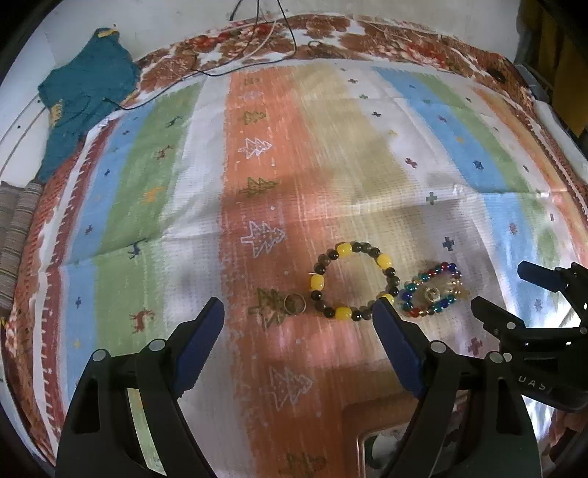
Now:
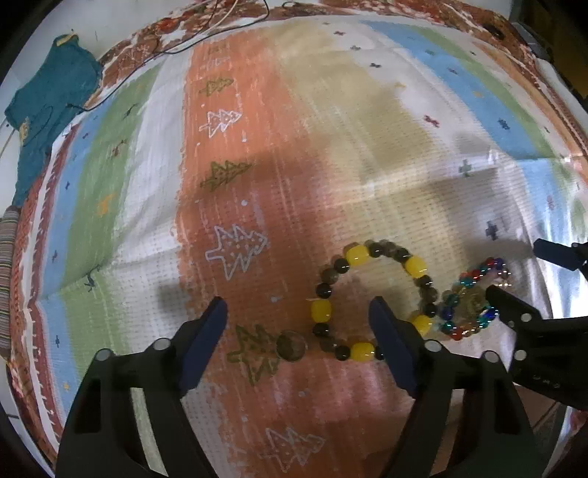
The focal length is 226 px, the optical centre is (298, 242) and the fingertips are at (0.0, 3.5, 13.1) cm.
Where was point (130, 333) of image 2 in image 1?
[167, 291]
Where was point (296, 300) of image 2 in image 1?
[301, 274]
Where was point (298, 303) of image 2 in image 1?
[302, 276]
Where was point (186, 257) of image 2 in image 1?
[226, 239]
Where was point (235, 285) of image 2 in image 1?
[260, 261]
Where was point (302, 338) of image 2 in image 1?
[303, 300]
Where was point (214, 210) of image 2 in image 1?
[250, 210]
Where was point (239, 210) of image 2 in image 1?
[268, 212]
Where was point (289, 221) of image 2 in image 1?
[301, 223]
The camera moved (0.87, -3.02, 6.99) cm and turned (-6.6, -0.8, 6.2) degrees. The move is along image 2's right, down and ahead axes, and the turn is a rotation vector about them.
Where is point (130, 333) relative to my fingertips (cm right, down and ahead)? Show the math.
In image 1: (167, 291)
Lens distortion: too large to triangulate
Depth by eye ≈ 12.7 cm
Right of the camera ≈ -12.8 cm
Down from the camera ≈ 6.9 cm
Offset = (right, down, depth) − fingertips = (-12.8, 6.9, 12.7) − (0.0, 3.5, 13.1) = (-12.8, 3.4, -0.4) cm
Between the fingers? no
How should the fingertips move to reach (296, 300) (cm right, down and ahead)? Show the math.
In image 1: (301, 274)
Lens distortion: small
Corrected for the turn = (301, 274) rotated by (6.6, 0.8, -6.2) degrees = (306, 247)
Disparity in y = 247 − 300 = -53 px
Pixels from centre = 247 − 242 = 5 px
Depth = (focal length × move down − pixels from centre × move ahead) ÷ disparity = (226 × (-3.02) − 5 × 6.99) ÷ (-53) = (-682.52 − 34.95) ÷ (-53) = -717.47 ÷ (-53) = 13.5 cm
Right of the camera = (x − centre x) × depth ÷ focal length = (296 − 298) × 13.5 ÷ 226 = -0.1 cm
Down from the camera = (y − centre y) × depth ÷ focal length = (300 − 242) × 13.5 ÷ 226 = 3.5 cm
Offset = (right, down, depth) − fingertips = (-0.1, 3.5, 13.5) − (0.0, 3.5, 13.1) = (-0.1, 0.0, 0.4) cm
Between the fingers? yes
